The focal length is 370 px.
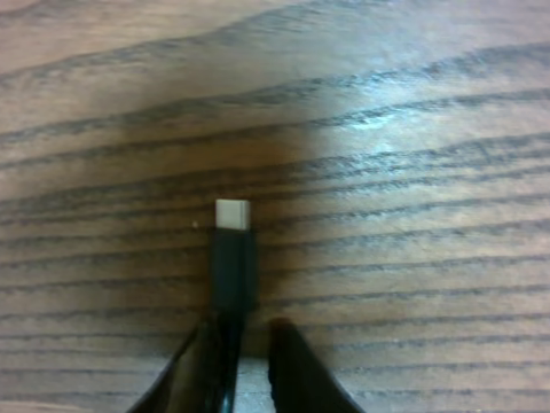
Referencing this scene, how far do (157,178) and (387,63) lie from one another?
0.207 feet

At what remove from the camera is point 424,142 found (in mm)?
93

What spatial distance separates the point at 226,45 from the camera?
9.0 centimetres

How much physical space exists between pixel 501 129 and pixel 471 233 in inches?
1.04

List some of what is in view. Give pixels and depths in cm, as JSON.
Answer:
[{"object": "charger", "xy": [234, 270], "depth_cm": 9.3}]

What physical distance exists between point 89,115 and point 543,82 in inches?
4.37

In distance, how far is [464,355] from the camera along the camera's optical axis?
3.91 inches

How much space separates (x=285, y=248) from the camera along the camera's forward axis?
0.314ft

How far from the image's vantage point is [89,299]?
9.7cm

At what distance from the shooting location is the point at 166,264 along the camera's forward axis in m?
0.10

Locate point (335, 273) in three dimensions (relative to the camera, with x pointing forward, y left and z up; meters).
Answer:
(0.097, -0.015, -0.017)

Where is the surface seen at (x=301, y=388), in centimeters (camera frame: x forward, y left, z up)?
(6.3, -0.4, -3.1)

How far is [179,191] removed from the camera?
94mm

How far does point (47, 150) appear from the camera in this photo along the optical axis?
0.09 meters

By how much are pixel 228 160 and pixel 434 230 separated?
55 millimetres
